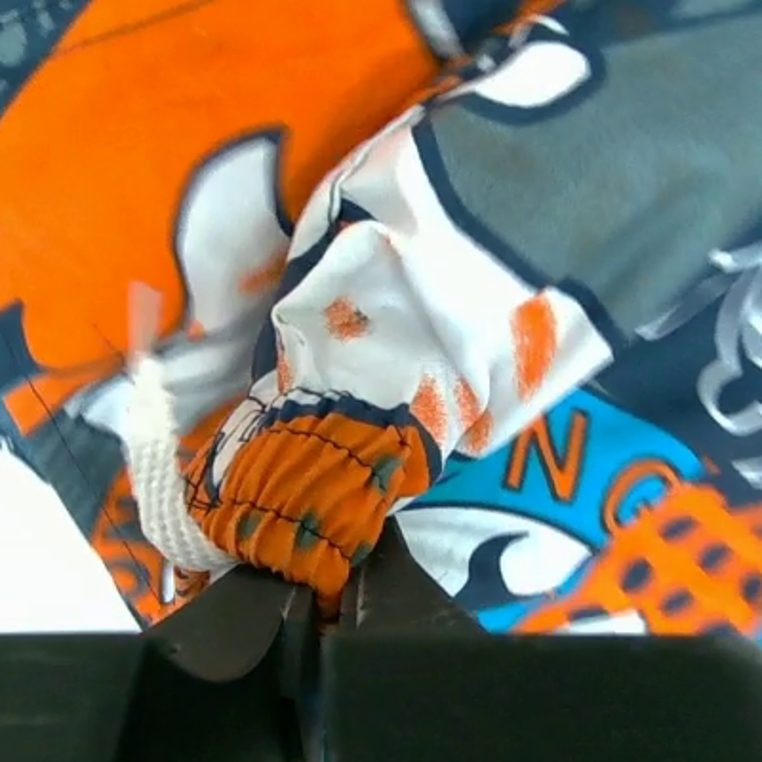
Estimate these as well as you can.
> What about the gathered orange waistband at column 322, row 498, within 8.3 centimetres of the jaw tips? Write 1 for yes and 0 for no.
1
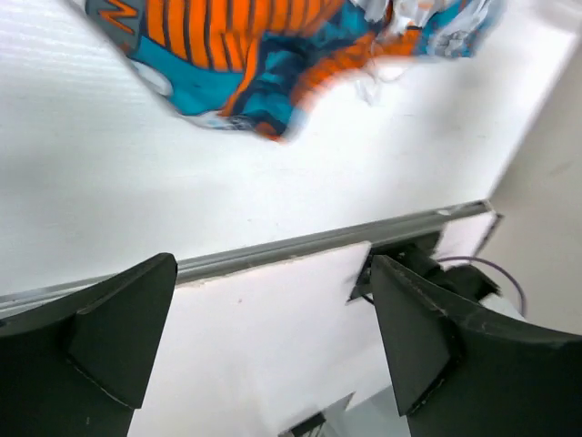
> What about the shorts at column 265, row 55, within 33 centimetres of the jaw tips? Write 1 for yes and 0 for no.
1
